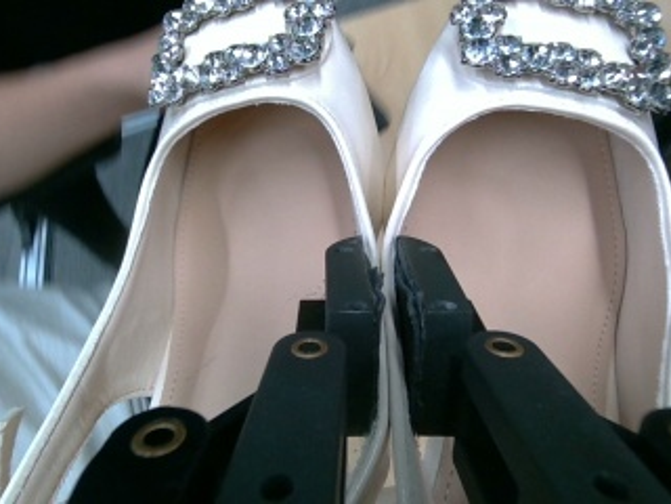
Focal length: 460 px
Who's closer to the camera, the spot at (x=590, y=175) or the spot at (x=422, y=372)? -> spot at (x=422, y=372)
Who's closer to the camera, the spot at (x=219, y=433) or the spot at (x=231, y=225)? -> spot at (x=219, y=433)
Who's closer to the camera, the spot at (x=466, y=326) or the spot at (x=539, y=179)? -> spot at (x=466, y=326)
